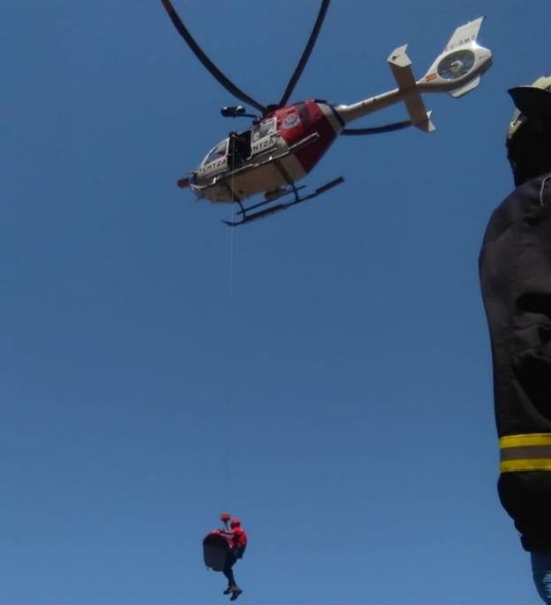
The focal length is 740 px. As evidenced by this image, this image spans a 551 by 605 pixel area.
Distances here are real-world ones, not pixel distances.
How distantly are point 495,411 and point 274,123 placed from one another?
1492 cm

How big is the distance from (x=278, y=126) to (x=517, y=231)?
14389 mm

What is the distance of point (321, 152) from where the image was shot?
16109mm

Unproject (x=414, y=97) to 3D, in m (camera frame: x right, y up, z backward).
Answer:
(3.05, 4.50, -16.31)

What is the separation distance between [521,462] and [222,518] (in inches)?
417

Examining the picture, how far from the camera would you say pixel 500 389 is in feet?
6.38

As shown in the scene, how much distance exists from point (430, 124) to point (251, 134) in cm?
403

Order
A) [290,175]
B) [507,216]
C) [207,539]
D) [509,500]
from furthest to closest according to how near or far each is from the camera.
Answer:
[290,175] > [207,539] > [507,216] > [509,500]

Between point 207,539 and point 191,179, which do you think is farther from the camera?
point 191,179

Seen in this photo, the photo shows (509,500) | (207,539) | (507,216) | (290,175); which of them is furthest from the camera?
(290,175)

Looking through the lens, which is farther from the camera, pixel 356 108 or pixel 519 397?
pixel 356 108

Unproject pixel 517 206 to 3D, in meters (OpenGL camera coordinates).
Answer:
(0.71, 0.28, -2.17)

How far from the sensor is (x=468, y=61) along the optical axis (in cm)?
1581

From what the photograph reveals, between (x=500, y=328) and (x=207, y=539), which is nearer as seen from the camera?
(x=500, y=328)

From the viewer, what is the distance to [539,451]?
1781 mm

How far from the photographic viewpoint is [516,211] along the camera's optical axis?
2166 mm

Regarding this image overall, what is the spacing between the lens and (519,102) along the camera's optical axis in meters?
2.27

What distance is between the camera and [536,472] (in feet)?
5.79

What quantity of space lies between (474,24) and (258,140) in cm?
540

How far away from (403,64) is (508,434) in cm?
1515

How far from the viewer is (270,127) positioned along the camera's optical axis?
16.2 meters

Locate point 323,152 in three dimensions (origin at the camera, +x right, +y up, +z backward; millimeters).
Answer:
(1050, 3275, -16219)

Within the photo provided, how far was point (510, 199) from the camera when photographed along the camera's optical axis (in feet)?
7.24
